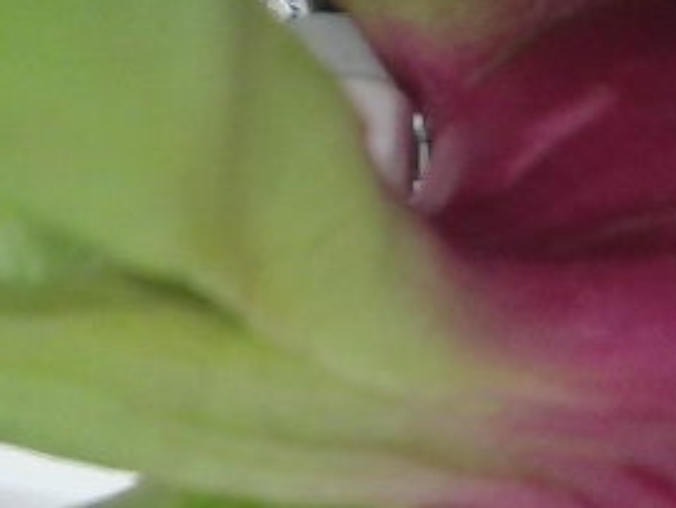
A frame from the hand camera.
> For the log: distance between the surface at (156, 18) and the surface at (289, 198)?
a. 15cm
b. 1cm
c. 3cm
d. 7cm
c.
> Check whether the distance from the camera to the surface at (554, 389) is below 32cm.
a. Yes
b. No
a.
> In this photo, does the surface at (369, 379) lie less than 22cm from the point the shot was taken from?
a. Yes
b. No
a.
